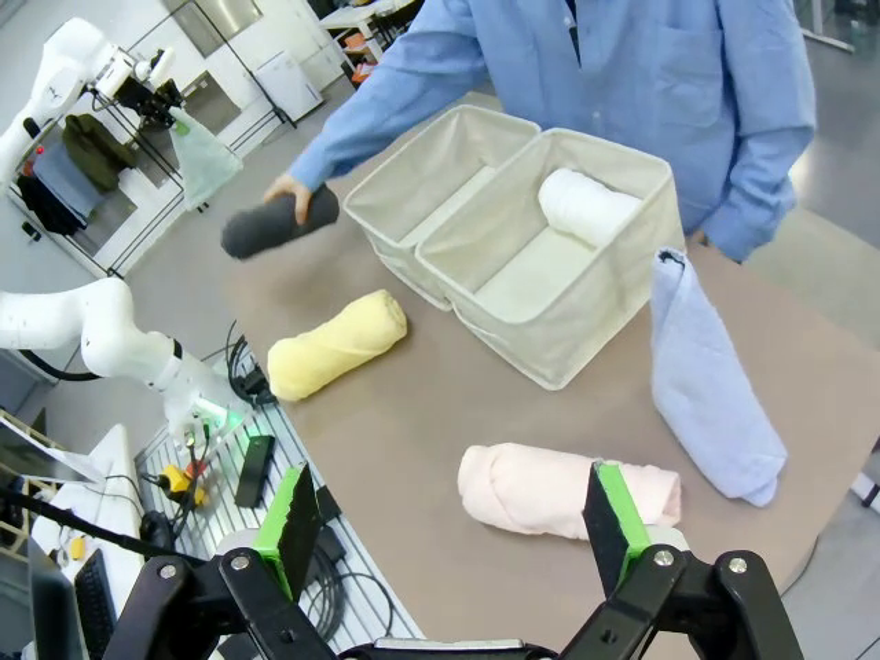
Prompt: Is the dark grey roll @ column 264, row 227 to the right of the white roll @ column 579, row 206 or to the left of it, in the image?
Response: Left

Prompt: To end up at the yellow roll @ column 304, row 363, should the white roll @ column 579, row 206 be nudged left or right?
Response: Left

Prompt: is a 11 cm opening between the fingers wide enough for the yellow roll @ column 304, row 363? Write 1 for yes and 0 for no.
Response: 1

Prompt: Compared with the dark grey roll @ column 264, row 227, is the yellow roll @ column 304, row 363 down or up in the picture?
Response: Down

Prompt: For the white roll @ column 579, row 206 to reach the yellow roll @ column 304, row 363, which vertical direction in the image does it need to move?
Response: Down

